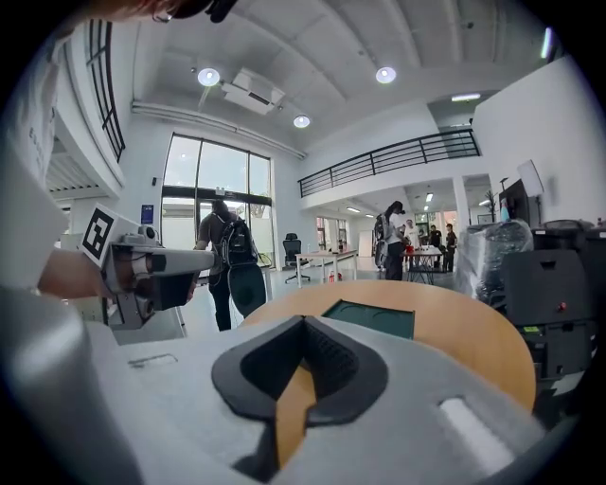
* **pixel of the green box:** [370, 317]
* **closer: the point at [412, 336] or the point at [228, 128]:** The point at [412, 336]
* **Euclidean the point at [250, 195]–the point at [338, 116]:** 4.12 m
